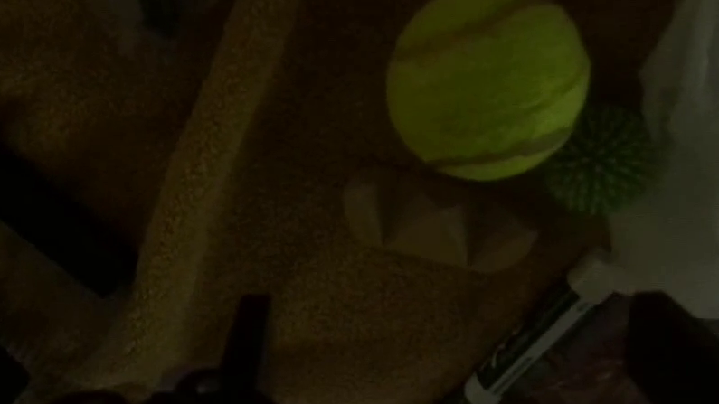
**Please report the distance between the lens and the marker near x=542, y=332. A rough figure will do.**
Roughly 278 millimetres.

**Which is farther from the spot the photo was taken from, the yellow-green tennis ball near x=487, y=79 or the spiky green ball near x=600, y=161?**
The spiky green ball is further away.

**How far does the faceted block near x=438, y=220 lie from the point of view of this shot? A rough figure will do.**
Around 251 millimetres.

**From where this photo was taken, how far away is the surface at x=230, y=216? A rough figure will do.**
I'd say 277 millimetres.

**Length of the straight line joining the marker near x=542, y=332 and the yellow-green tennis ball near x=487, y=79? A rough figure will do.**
Just about 130 millimetres.

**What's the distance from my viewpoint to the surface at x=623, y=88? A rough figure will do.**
Around 239 millimetres.

